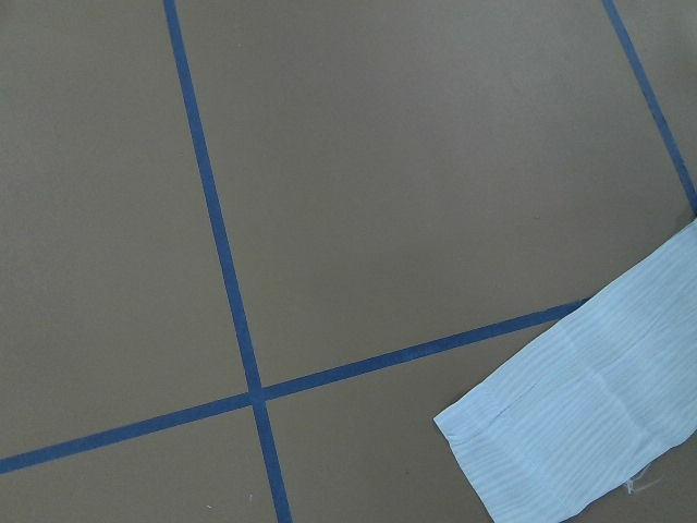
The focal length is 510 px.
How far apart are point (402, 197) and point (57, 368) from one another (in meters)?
0.293

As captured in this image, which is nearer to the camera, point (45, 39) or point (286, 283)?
point (286, 283)

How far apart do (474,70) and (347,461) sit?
13.53 inches

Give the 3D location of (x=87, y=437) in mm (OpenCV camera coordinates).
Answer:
(-187, 124, 362)

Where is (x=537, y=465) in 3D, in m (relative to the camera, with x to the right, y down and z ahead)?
(0.140, 0.150, 0.377)

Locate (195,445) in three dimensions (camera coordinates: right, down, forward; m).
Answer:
(-0.111, 0.130, 0.366)

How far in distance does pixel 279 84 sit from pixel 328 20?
7.7cm

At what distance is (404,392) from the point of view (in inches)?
15.11

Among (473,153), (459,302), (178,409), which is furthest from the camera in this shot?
(473,153)

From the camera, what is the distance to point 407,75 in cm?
44.2

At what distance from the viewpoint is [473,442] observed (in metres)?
0.378

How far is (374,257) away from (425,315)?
0.200 ft

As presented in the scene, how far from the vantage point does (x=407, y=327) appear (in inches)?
15.54

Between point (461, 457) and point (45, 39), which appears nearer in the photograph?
point (461, 457)

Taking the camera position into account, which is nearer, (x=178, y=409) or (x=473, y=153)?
(x=178, y=409)

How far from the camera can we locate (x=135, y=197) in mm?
402

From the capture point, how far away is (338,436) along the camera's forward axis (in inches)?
14.72

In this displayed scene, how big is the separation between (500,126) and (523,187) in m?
0.058

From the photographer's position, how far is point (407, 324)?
15.56 inches

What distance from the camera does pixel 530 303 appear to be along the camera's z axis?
1.330 feet

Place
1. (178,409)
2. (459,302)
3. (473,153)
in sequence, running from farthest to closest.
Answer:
(473,153) → (459,302) → (178,409)

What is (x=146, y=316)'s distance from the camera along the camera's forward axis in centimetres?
38.3

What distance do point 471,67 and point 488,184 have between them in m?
0.111
